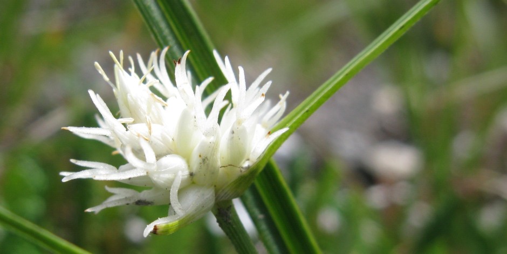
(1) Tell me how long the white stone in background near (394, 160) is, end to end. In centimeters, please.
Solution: around 1.4cm
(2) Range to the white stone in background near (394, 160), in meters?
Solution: around 0.181m
